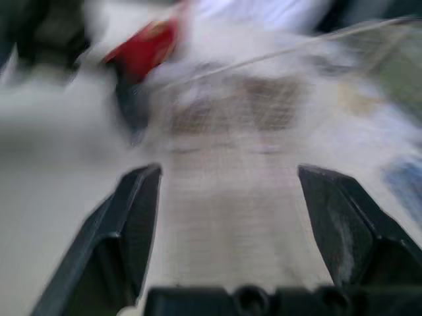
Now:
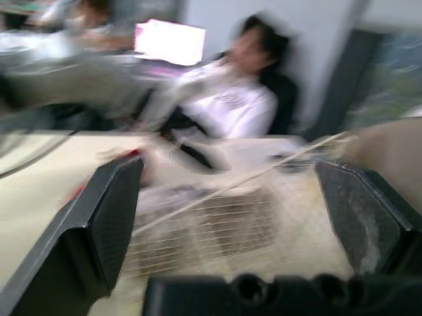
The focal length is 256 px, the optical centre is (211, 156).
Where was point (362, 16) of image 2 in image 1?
out of view
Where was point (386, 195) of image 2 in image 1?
on the gripper
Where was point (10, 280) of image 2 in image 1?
on the gripper
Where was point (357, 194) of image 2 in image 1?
on the gripper
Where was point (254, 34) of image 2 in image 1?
out of view
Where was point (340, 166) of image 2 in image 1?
on the gripper
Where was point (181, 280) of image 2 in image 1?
on the gripper
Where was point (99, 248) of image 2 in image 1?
on the gripper
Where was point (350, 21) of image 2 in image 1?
out of view
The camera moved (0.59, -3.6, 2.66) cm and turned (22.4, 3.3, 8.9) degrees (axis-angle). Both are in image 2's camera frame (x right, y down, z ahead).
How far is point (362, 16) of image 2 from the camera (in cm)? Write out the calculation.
Same point in image 1: out of view, so can't triangulate
Depth ≈ 79.8 cm
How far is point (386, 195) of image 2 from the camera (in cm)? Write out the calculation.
Same point in image 1: it moves with the camera, so can't triangulate
Depth ≈ 6.9 cm
